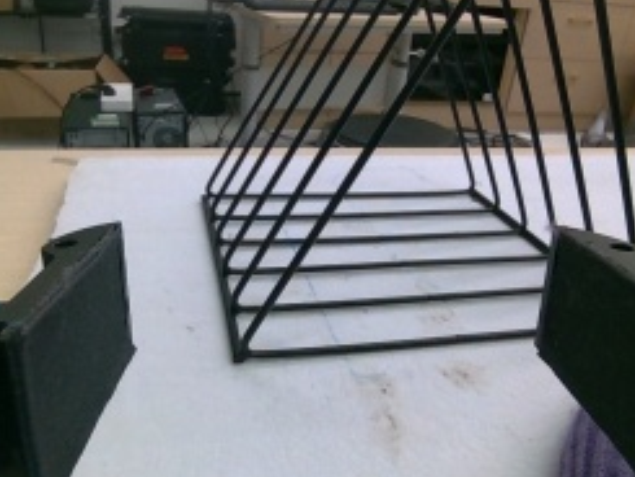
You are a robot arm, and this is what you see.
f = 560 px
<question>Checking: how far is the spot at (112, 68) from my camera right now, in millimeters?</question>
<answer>2471 mm</answer>
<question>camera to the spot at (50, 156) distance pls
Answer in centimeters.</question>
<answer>42.3 cm</answer>
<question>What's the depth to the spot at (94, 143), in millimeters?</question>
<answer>1402 mm</answer>
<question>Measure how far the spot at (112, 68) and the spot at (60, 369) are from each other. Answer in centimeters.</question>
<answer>268.0 cm</answer>
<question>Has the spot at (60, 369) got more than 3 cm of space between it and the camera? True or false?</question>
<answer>true</answer>
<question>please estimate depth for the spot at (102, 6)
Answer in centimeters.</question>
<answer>259.8 cm</answer>
